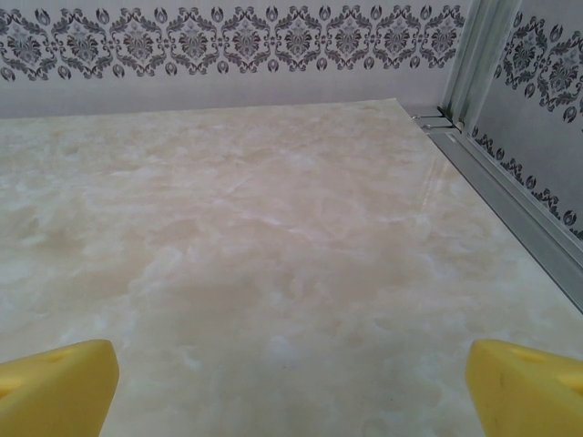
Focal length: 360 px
The surface at (314,42) and the surface at (566,116): which of them is farther from the lens?
the surface at (314,42)
Find which of the surface at (371,405) and the surface at (206,307) lies farther from the camera.
the surface at (206,307)
Which is the far one, the surface at (23,137) or the surface at (284,223)?
the surface at (23,137)
Could you estimate how far the surface at (38,421) is from the camera in cm?
~6.6 cm
How far does the surface at (206,307) sit from the surface at (23,137) in cm?
~29.0 cm
What is the direct line distance between the surface at (38,421) and the surface at (566,116) in cm?
~40.7 cm
